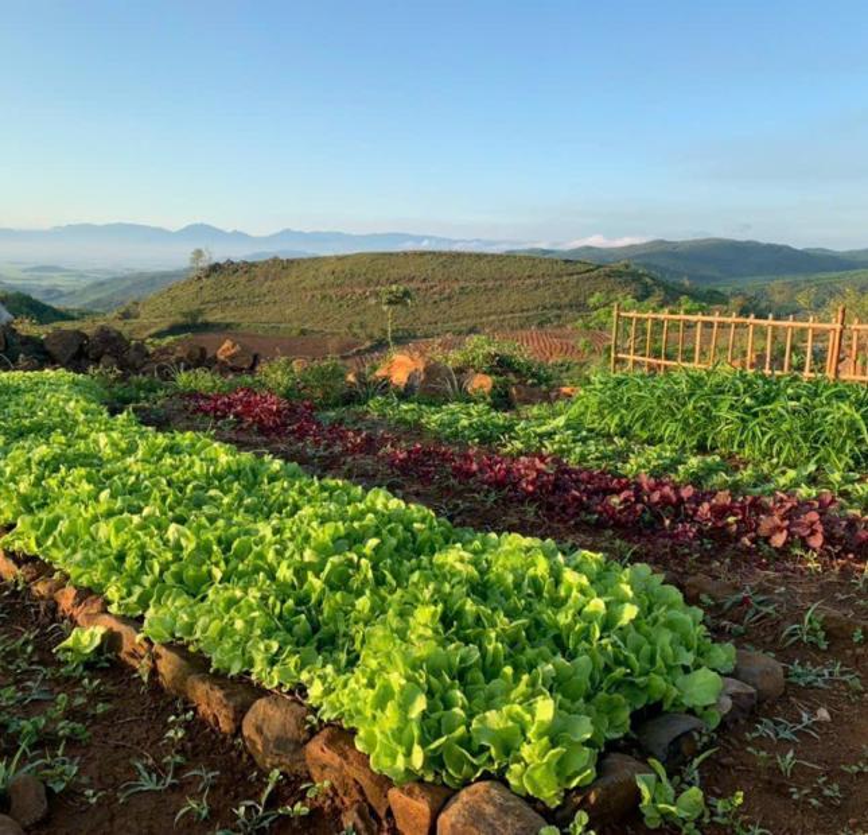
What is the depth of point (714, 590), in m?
3.41
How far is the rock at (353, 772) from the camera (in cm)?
217.4
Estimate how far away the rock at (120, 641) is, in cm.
302.3
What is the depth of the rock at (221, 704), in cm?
258.2
